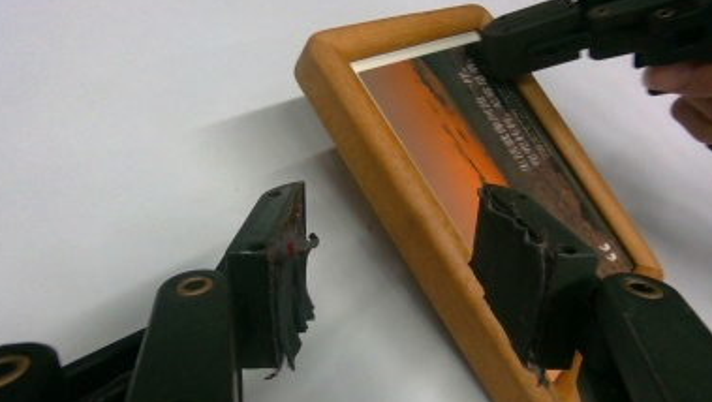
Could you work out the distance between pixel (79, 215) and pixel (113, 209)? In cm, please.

Approximately 1.1cm.

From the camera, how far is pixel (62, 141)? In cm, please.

Around 16.4cm.

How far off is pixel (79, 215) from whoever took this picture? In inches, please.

Maybe 5.9in.

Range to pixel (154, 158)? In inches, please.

About 6.8in.

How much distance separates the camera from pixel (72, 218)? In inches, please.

Close to 5.8in.

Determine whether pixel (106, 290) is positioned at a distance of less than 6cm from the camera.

No.

